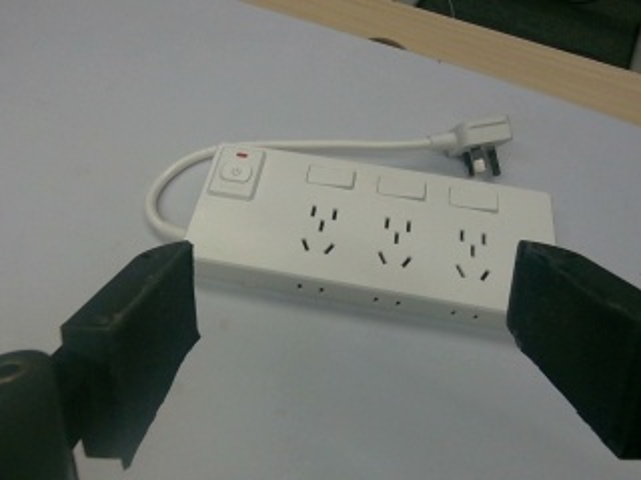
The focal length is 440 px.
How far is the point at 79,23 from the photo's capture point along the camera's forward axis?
37.7 centimetres

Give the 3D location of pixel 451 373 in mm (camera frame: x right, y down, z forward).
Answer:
(72, 73, 241)

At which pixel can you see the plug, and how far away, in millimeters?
[481,143], 283 millimeters

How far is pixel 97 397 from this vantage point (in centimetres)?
6.7

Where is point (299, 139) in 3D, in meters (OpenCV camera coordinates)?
(-0.015, -0.074, 0.319)

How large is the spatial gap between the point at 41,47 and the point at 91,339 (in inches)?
15.76

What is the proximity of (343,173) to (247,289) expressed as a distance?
0.304ft

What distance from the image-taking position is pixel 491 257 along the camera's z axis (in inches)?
9.82

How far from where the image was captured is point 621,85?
0.39 meters

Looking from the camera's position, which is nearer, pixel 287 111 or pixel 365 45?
pixel 287 111

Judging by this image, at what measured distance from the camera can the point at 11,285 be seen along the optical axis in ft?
0.84

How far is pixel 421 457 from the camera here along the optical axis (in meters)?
0.22

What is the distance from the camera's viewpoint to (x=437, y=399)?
0.23 meters

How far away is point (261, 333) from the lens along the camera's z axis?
24.8 cm

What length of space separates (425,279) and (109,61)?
309mm

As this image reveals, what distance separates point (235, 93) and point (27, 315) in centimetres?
21.1

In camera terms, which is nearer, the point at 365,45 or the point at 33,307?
the point at 33,307

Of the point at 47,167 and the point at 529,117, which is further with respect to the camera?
the point at 529,117

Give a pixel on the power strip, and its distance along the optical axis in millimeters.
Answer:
[373, 235], 253 millimeters
